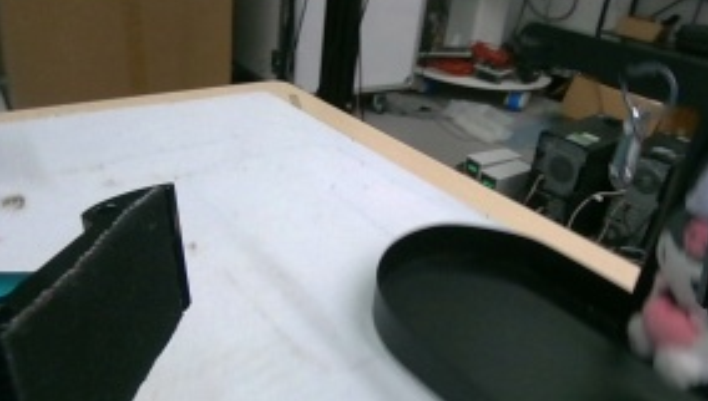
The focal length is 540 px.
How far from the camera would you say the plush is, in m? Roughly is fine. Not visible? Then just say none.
About 0.3 metres from the camera.
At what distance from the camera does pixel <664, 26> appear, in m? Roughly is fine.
Pixel <664, 26> sits about 2.8 metres away.
